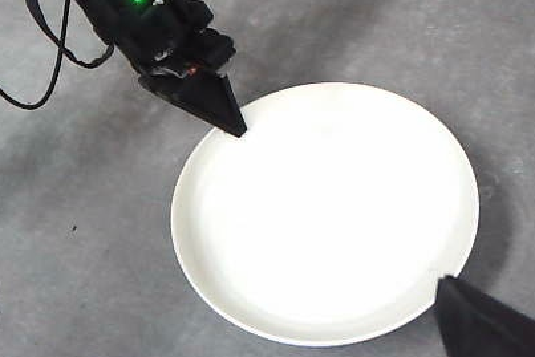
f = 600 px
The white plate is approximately 21.3 cm in width.
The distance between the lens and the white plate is 43.9 cm.
